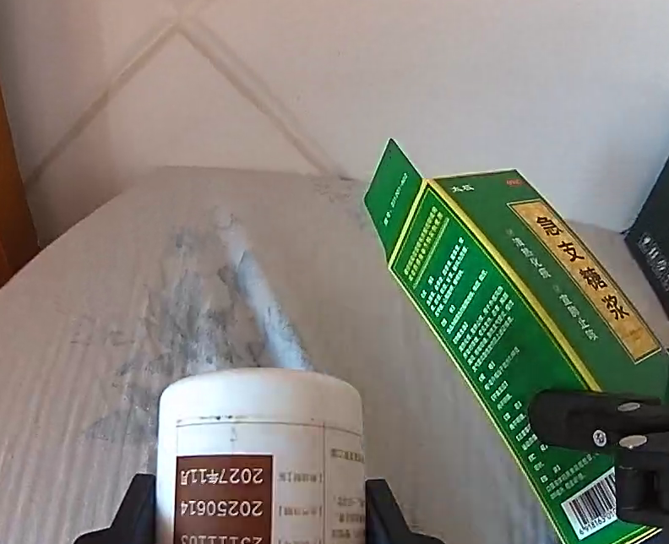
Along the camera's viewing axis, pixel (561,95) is 14.6 in out.
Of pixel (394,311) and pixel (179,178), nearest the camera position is pixel (394,311).
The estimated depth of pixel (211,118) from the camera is 14.2 in.
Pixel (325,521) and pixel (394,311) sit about 9.6 in from each other.
